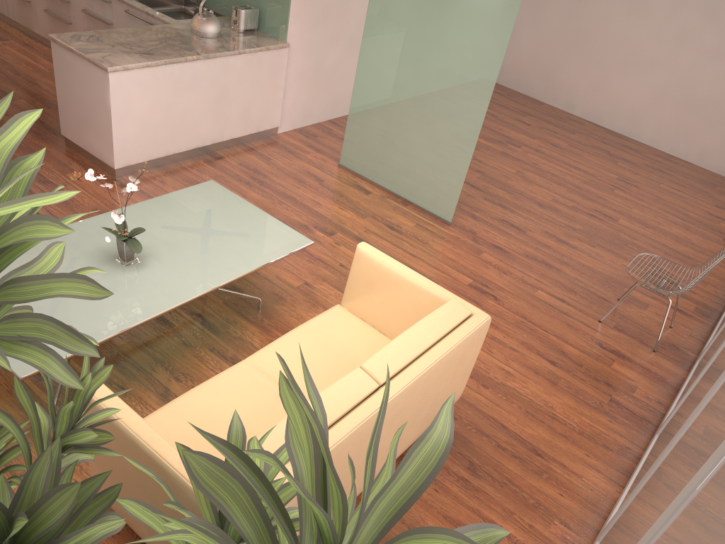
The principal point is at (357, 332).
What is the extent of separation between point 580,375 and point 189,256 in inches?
106

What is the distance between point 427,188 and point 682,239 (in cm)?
278

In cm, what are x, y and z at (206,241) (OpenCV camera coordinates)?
(-89, -53, 366)

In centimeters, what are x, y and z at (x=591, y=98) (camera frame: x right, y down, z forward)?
(324, -324, 865)

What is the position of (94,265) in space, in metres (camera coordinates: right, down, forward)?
(-1.39, -0.35, 3.29)

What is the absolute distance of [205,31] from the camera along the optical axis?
546 centimetres

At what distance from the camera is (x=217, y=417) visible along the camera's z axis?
283 centimetres

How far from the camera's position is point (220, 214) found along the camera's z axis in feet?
12.9

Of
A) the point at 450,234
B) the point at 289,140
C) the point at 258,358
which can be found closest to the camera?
the point at 258,358

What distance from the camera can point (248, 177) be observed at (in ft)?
18.3

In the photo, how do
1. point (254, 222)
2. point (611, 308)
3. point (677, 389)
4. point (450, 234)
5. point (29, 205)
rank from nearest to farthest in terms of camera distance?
point (29, 205), point (254, 222), point (677, 389), point (611, 308), point (450, 234)

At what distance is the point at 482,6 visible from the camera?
4636 millimetres

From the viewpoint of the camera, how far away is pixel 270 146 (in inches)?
243

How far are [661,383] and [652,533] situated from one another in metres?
3.03

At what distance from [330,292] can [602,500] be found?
221 cm

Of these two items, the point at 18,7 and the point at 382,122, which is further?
the point at 18,7

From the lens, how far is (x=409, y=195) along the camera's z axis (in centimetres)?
574

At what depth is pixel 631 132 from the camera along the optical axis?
852cm

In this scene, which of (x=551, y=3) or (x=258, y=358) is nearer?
(x=258, y=358)

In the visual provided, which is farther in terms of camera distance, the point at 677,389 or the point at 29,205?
the point at 677,389

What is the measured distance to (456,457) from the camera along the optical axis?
3.49m

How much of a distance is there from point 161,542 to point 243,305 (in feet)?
6.52

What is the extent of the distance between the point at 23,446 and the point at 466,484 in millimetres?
2269
